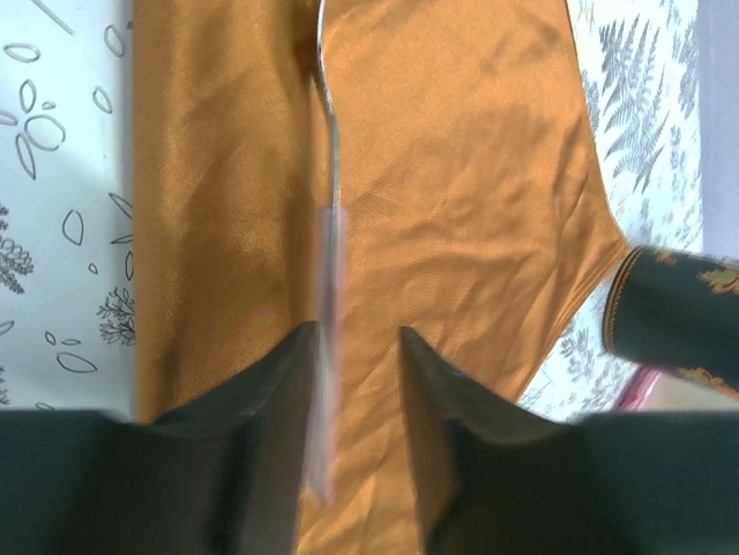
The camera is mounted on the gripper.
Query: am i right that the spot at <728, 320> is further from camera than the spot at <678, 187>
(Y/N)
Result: N
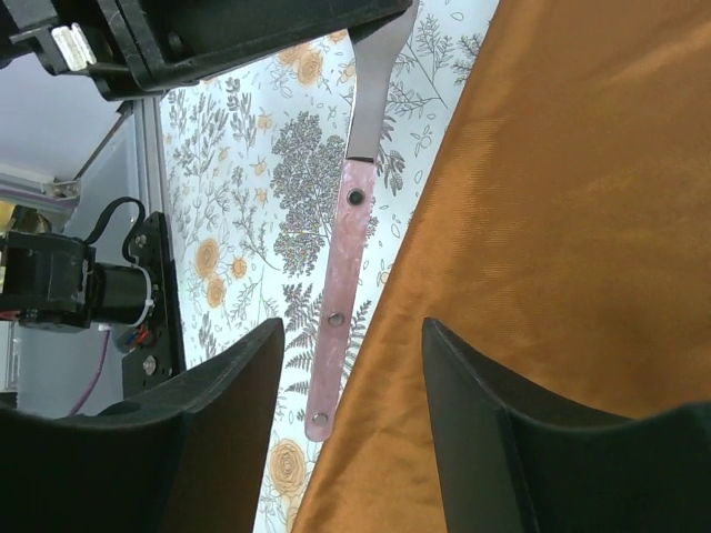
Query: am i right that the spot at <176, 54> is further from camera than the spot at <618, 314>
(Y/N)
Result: N
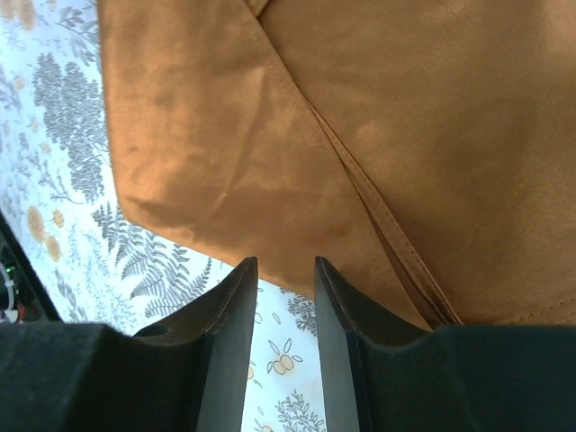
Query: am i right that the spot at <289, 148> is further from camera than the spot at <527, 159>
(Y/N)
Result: Y
